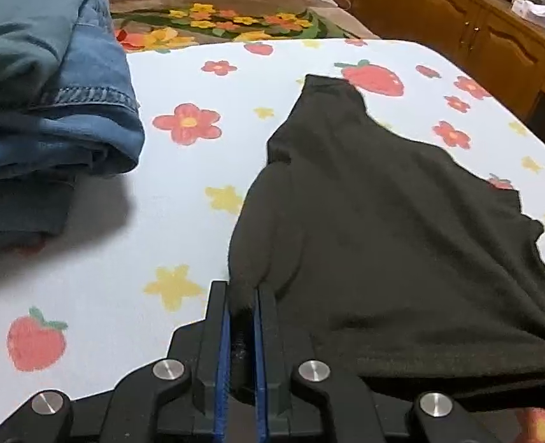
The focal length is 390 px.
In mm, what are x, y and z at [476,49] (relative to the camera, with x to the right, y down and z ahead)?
(826, -665, 1311)

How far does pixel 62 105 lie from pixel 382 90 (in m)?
0.323

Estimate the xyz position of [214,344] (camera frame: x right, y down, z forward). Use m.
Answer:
(-0.013, 0.028, 0.087)

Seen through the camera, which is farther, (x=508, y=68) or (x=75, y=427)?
(x=508, y=68)

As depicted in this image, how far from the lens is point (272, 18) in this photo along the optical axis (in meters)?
1.174

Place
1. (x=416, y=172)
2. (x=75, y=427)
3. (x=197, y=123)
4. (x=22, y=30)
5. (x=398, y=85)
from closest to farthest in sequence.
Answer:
(x=75, y=427)
(x=22, y=30)
(x=416, y=172)
(x=197, y=123)
(x=398, y=85)

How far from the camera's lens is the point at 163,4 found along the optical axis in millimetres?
1128

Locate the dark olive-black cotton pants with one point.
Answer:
(386, 242)

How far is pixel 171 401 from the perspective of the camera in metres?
0.071

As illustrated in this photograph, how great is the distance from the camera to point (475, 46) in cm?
130.8

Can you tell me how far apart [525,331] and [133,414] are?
212mm

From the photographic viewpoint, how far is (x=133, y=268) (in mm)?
204

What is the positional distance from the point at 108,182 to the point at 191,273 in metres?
0.090

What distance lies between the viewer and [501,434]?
16.5cm

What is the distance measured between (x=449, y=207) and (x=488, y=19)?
1433 millimetres

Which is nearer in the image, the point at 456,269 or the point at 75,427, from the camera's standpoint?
the point at 75,427

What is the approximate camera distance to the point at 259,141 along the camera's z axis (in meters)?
0.297

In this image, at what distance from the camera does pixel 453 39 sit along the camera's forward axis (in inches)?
54.94
